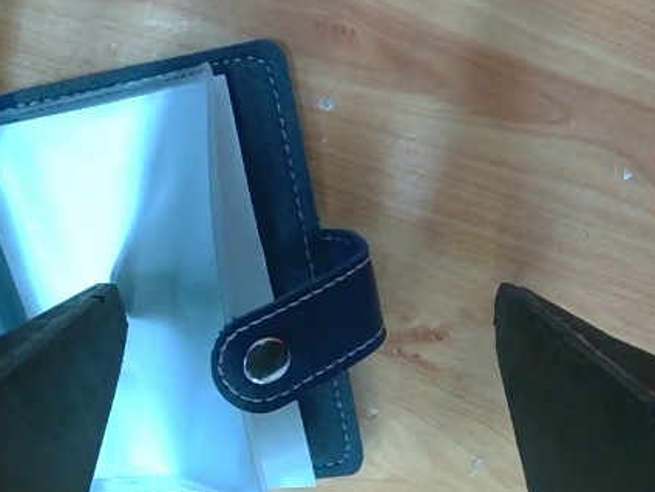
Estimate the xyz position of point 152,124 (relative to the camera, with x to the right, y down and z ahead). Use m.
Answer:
(-0.037, -0.026, 0.138)

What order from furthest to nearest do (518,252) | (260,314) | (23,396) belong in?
(518,252)
(260,314)
(23,396)

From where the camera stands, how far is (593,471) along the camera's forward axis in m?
0.100

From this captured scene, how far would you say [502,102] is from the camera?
14.3 centimetres

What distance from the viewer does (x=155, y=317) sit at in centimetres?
15.2

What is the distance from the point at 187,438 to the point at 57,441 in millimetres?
54

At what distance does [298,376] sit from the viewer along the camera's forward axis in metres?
0.133

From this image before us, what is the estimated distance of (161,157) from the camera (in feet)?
0.460

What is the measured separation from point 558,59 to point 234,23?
0.227ft

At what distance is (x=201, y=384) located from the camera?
0.155 meters

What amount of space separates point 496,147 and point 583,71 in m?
0.024

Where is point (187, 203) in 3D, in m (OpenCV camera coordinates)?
(-0.030, -0.009, 0.142)

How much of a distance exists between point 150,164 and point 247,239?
26 mm

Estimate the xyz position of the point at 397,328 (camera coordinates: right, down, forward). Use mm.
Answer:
(17, 20, 160)

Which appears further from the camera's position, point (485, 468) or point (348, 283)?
point (485, 468)

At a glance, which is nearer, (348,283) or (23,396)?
(23,396)

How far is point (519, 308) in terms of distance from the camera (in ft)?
0.435

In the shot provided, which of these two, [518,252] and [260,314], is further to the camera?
[518,252]

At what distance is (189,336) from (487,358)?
0.072m

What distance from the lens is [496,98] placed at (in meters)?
0.143

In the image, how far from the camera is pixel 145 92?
13.7cm

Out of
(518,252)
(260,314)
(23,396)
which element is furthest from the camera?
(518,252)
